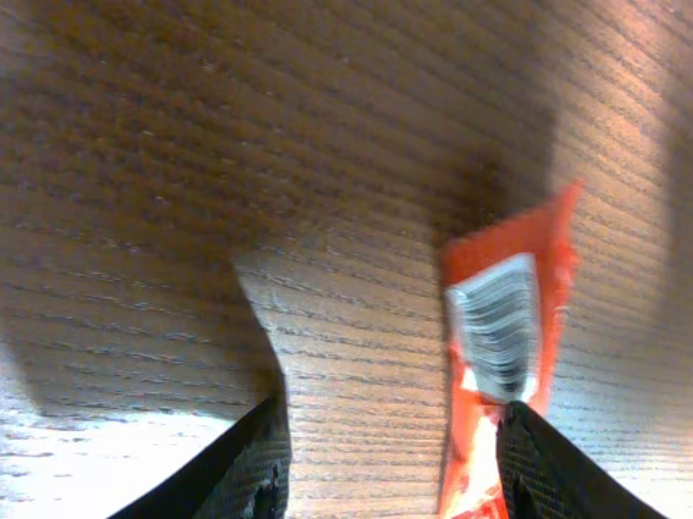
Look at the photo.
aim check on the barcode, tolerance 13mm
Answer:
nope
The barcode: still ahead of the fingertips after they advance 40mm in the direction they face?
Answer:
nope
